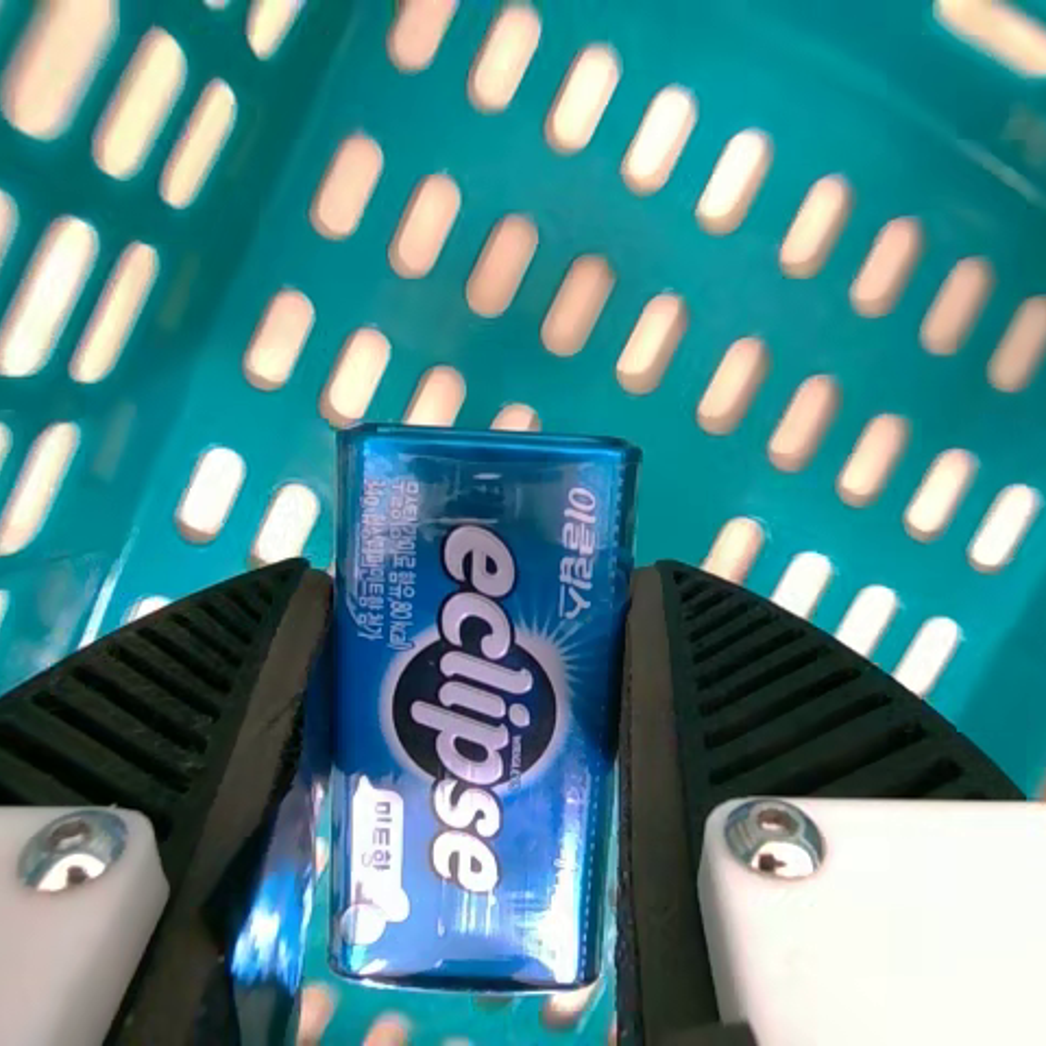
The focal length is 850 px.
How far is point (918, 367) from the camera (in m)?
0.186
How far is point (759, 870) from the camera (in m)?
0.064
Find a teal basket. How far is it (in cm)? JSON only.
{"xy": [883, 262], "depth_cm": 18.1}
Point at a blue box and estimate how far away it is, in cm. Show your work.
Pixel: (482, 567)
Edge pixels: (457, 985), (489, 433)
Apparent size = sqrt((489 - 457)^2 + (985 - 433)^2) = 553 px
Real size ≈ 7.3 cm
Depth = focal length * real size / apparent size = 850 * 7.3 / 553 = 11.2 cm
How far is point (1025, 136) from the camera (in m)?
0.166
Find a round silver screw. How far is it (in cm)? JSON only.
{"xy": [75, 848], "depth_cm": 6.5}
